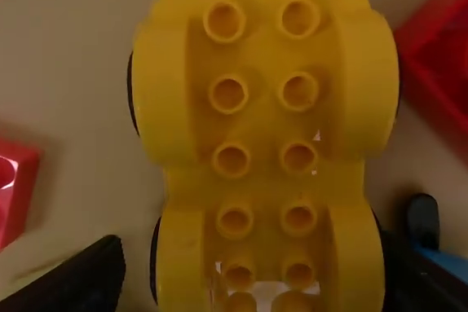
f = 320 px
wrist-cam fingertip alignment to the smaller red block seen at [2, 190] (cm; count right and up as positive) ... -7.5, +1.5
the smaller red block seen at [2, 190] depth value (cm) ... 9.7
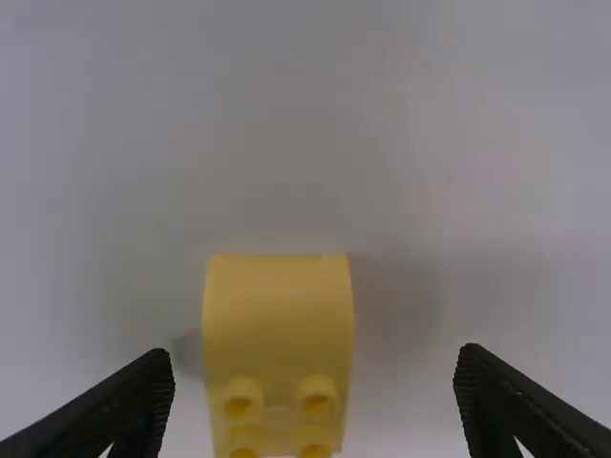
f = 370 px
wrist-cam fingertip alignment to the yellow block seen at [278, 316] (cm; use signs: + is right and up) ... -0.8, +2.3
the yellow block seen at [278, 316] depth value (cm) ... 7.8
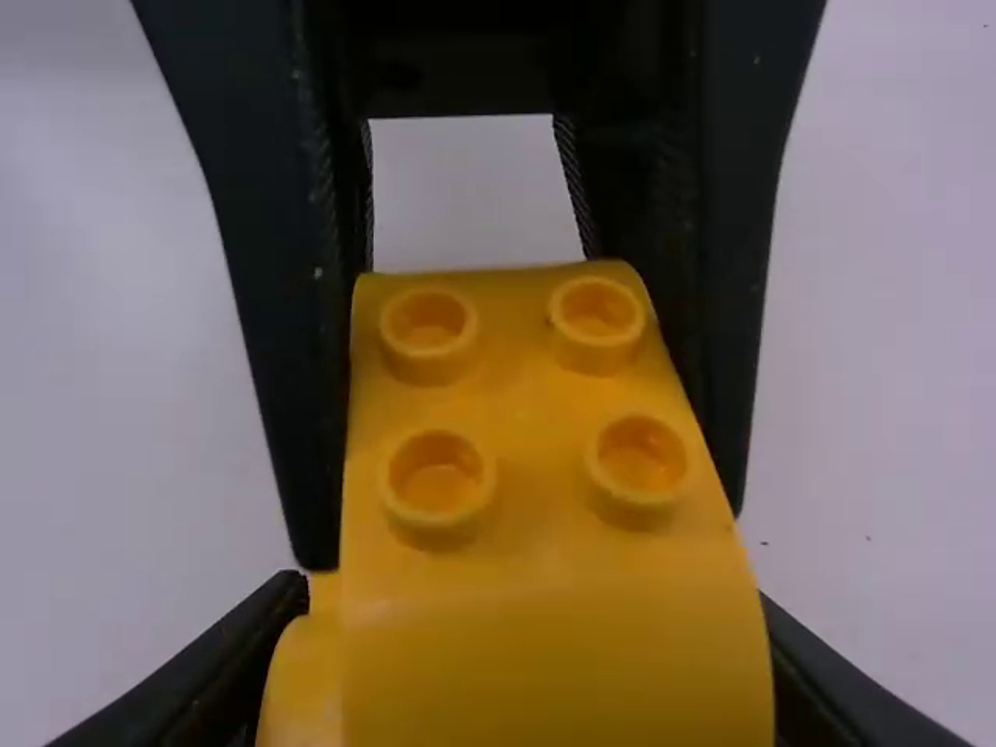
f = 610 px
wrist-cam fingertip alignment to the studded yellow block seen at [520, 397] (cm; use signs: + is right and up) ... +0.1, +4.5
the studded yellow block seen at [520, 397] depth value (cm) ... 6.0
